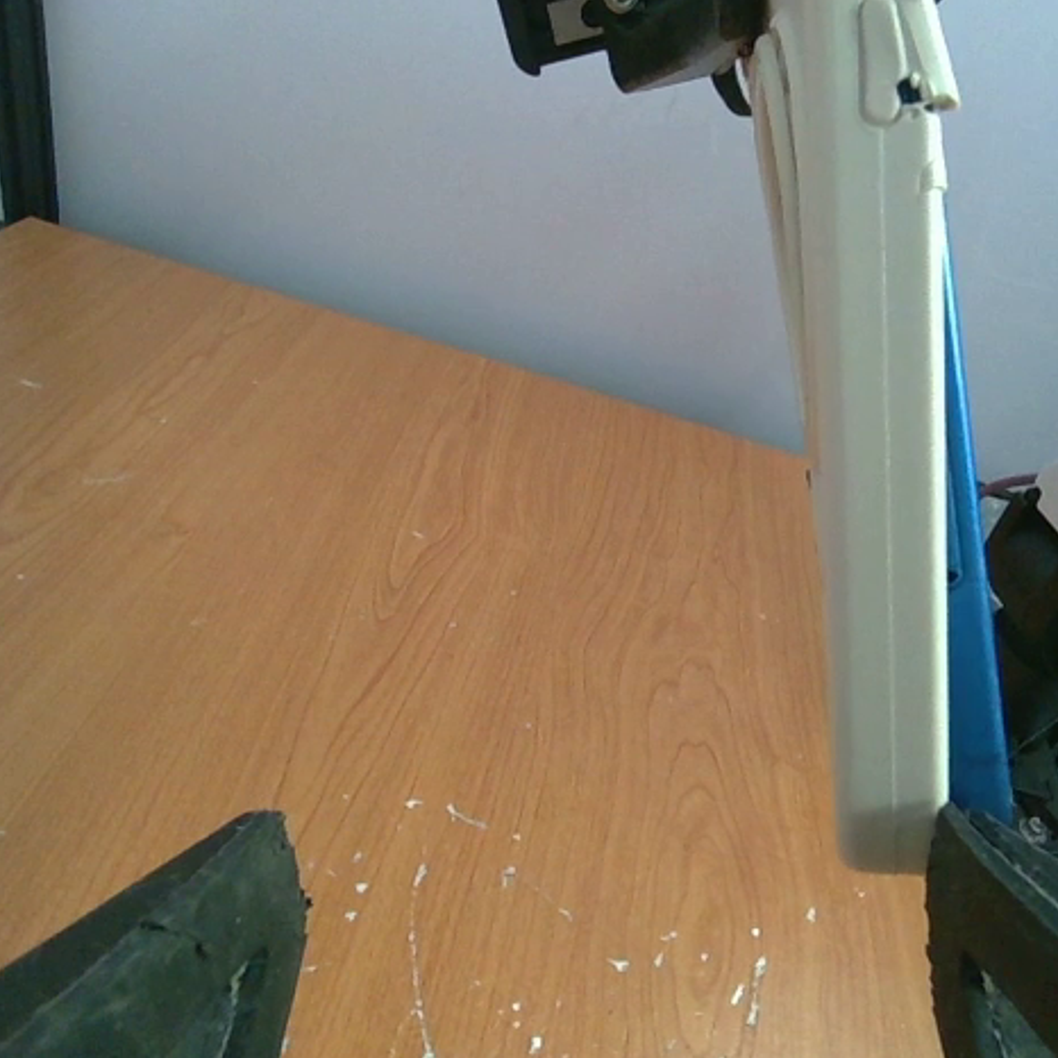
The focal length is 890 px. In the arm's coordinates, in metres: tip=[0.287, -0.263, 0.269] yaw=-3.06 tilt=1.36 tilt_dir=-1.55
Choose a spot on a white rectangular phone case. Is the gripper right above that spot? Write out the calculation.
White rectangular phone case: at (875, 450)
Spot straight below the gripper: below the picture
Error right in the picture ≈ 0.015 m
Error up in the picture ≈ 0.020 m
Picture right, in the arm's axes = (cos(yaw), sin(yaw)) = (cos(-3.06), sin(-3.06)) = (-0.997, -0.082)
Picture up, in the arm's axes = (-sin(yaw), cos(yaw)) = (0.082, -0.997)
Move = error right × picture right + error up × picture up = 0.015 × (-0.997, -0.082) + 0.020 × (0.082, -0.997) = (-0.013, -0.021) m
Target = tip + move = (0.287, -0.263) + (-0.013, -0.021) = (0.274, -0.284) m
Length of the move = √((-0.013)² + (-0.021)²) = 0.025 m
Lined up (within 0.02 m)? 0.025 ≥ 0.02, so no
